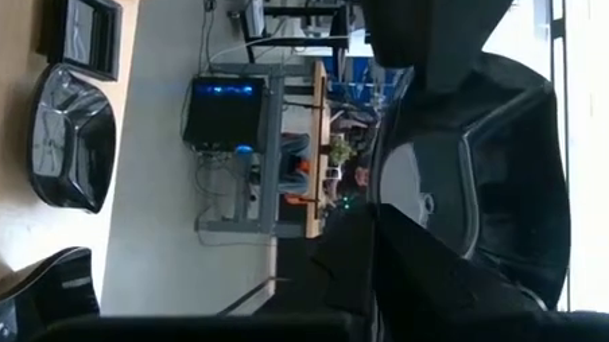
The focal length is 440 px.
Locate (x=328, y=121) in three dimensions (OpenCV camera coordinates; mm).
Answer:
(183, -371, 3256)

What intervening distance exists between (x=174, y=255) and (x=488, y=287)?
115.89 inches

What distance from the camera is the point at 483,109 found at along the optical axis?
0.402ft

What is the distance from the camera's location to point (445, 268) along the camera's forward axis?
6.9cm

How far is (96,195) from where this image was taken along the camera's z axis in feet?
1.116

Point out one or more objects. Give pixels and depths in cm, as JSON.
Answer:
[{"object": "plate", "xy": [509, 158], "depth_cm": 12.5}]

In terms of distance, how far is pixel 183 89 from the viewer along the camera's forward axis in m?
2.839

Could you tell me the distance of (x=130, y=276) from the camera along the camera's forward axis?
7.761ft

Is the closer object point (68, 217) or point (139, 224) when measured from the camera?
point (68, 217)

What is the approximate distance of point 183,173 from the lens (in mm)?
2920

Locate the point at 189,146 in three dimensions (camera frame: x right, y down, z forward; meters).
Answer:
(-0.759, -0.170, 2.957)

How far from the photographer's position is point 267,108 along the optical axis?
294.4 centimetres

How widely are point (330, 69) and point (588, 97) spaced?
1961 millimetres

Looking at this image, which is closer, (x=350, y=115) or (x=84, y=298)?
(x=84, y=298)

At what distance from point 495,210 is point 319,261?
7.7cm

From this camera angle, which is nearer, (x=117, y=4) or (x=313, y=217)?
(x=117, y=4)

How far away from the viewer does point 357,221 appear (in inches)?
3.65

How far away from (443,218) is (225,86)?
9.571 feet
